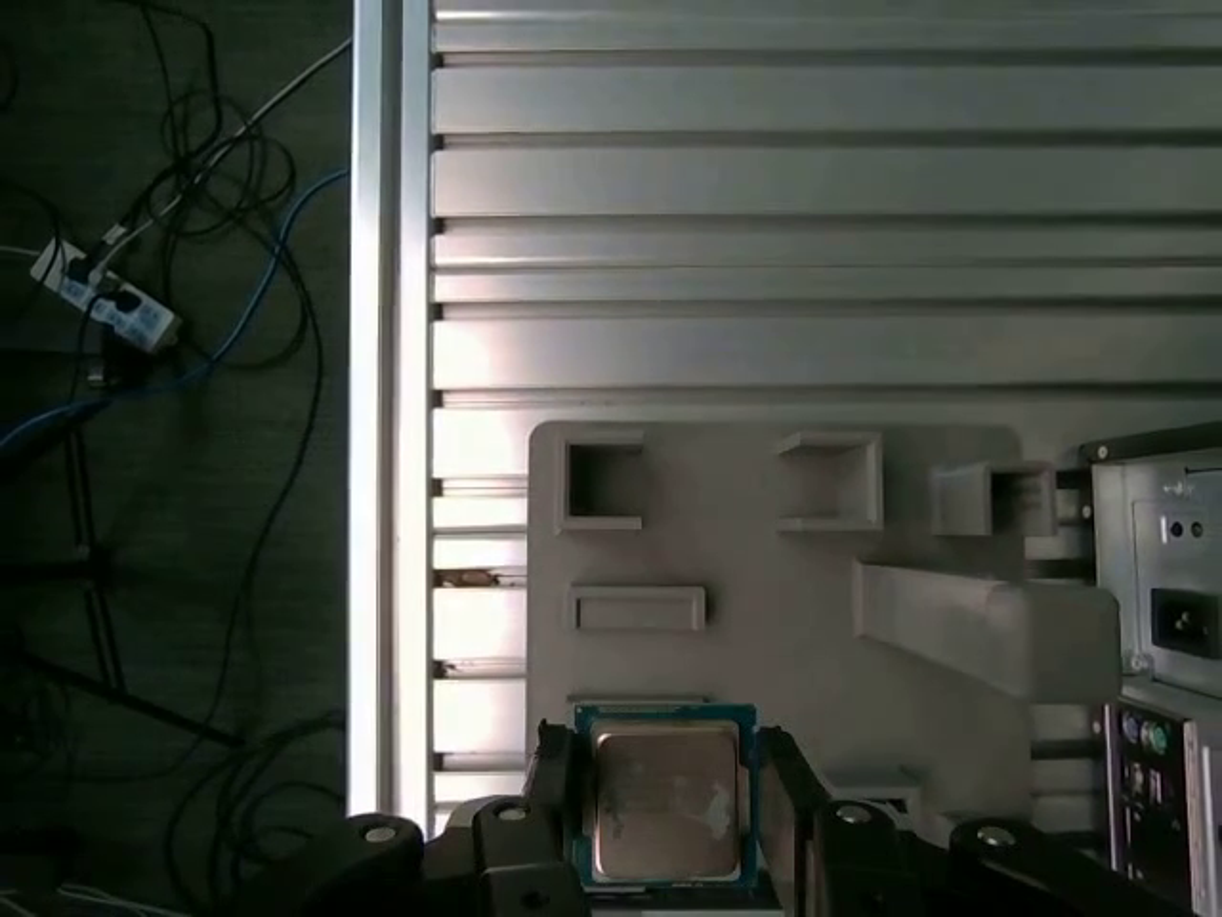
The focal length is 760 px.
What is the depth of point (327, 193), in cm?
120.3
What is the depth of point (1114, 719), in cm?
31.6
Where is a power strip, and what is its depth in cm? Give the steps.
Location: (146, 325)
Edges: (40, 254), (174, 342)
Span in the image = √((174 − 40)² + (342 − 254)²) = 160 px
Real span ≈ 24.5 cm
Distance from the camera = focal length × real span / span in the image = 760 × 24.5 / 160 = 116.4 cm
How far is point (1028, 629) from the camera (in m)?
0.189
